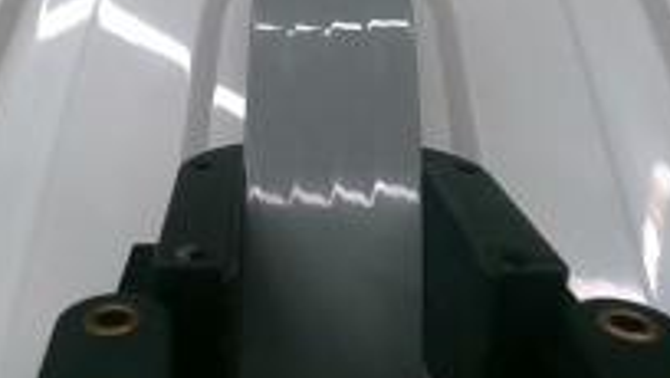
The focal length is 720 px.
1. what depth is the spot at (106, 21) at
A) 0.269m
B) 0.395m
C) 0.183m
D) 0.124m
C)
2. Who is nearer to the camera, the grey arched handle at pixel (330, 152) or the spot at (556, 116)?
A) the grey arched handle at pixel (330, 152)
B) the spot at (556, 116)
A)
3. need distance the spot at (80, 353) to the grey arched handle at pixel (330, 152)
A) 0.209m
B) 0.043m
C) 0.124m
D) 0.073m
B)
4. Which is closer to where the photo was taken from, the spot at (389, 142) or the spot at (21, 251)?
A) the spot at (21, 251)
B) the spot at (389, 142)
B)
5. what is distance of the spot at (80, 353) to the camera
A) 0.061m
B) 0.248m
C) 0.098m
D) 0.156m
A)
6. For this image, determine the depth of the spot at (530, 152).
A) 0.368m
B) 0.168m
B)
